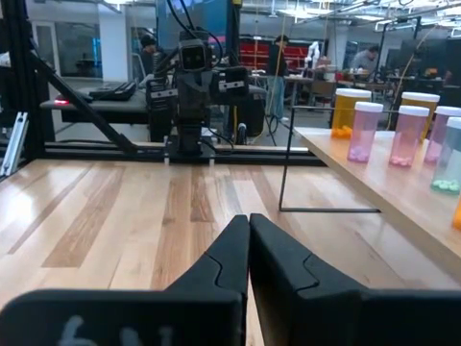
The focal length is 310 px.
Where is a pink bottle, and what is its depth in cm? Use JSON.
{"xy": [370, 110], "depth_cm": 33.6}
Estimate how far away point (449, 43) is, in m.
4.517
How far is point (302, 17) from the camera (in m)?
4.087
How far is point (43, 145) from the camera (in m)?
0.723
